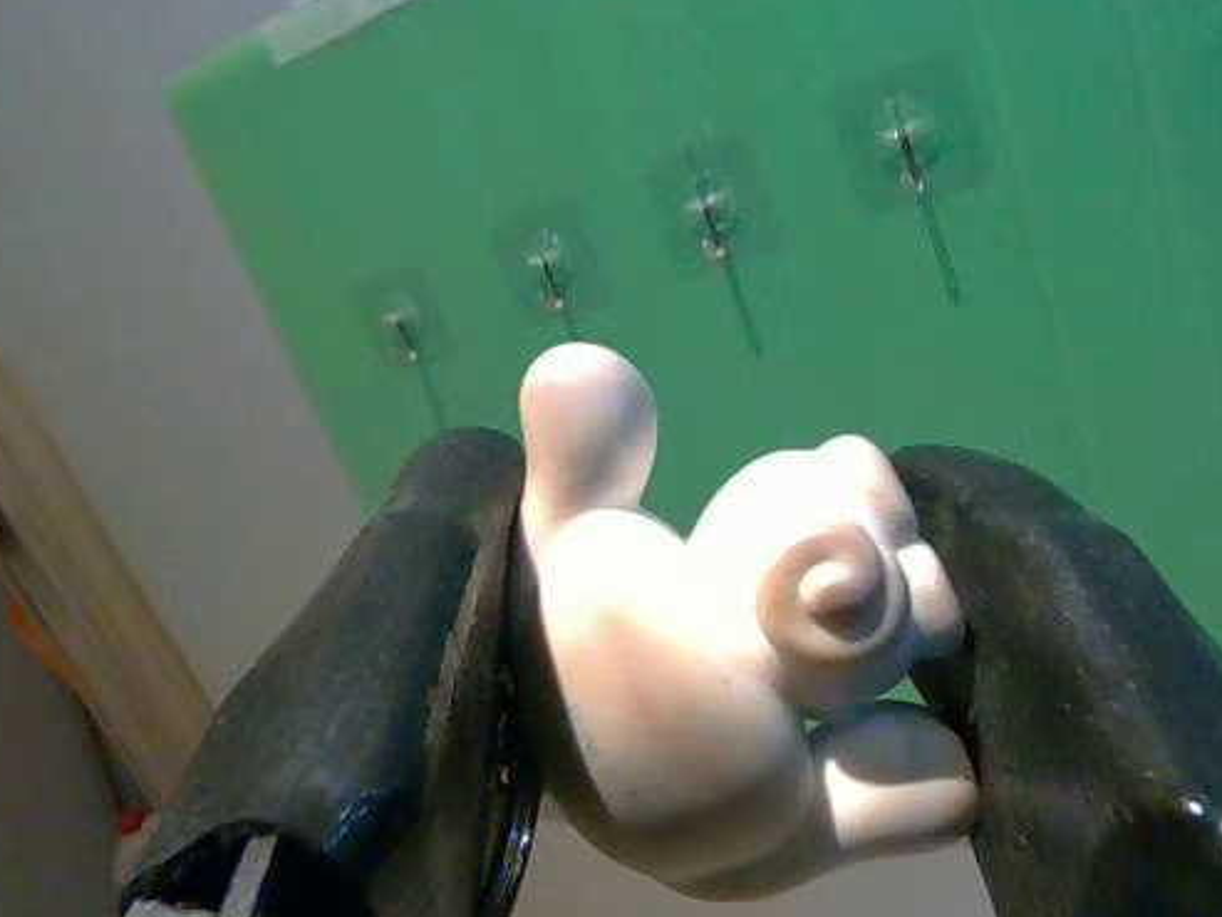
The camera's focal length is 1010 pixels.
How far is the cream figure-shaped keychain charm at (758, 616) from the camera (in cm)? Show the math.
Physical size ≈ 3.2 cm
Edges: (529, 625), (960, 609)
Apparent size = √((960 − 529)² + (625 − 609)²) = 431 px
Depth = focal length × physical size ÷ apparent size = 1010 × 3.2 ÷ 431 = 7.5 cm
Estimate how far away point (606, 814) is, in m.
0.076
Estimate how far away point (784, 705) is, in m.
0.073
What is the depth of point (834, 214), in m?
0.406
